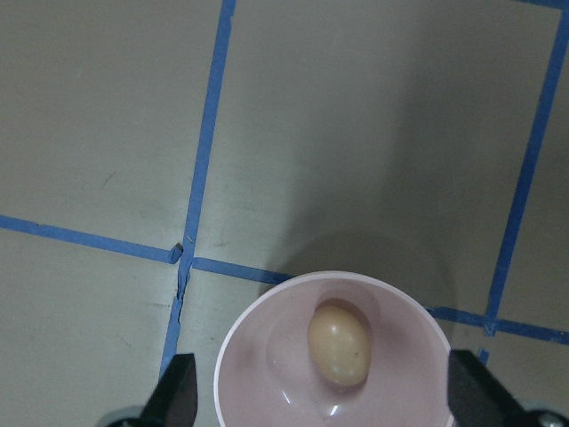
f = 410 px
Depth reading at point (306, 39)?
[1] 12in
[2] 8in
[1] 12in

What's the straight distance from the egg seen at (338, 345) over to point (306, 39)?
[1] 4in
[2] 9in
[2] 9in

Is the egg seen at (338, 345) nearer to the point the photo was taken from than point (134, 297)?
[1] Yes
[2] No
[1] Yes

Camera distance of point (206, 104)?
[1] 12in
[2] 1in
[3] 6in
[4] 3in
[1] 12in

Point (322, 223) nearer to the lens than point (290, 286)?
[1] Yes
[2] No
[2] No

